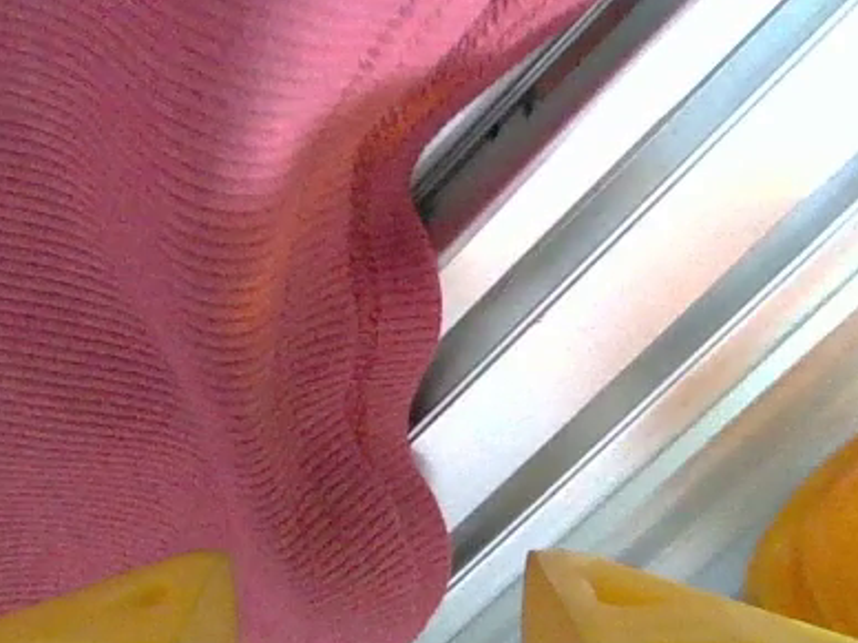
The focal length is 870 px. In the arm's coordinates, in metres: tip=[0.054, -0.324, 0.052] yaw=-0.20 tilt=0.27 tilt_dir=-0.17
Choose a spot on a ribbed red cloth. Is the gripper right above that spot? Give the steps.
Ribbed red cloth: at (78, 38)
Going straight down, the gripper lands at: (319, 433)
Offset right in the image: about -0.023 m
Offset up in the image: about 0.053 m
Image right, in the arm's axes = (cos(yaw), sin(yaw)) = (cos(-0.20), sin(-0.20)) = (0.980, -0.199)
Image up, in the arm's axes = (-sin(yaw), cos(yaw)) = (0.199, 0.980)
Move = offset right * image right + offset up * image up = -0.023 * (0.980, -0.199) + 0.053 * (0.199, 0.980) = (-0.012, 0.057) m
New position = tip + move = (0.054, -0.324) + (-0.012, 0.057) = (0.042, -0.267) m
Distance to move = sqrt((-0.012)^2 + 0.057^2) = 0.058 m
Lined up (within 0.02 m)? 0.058 >= 0.02, so no
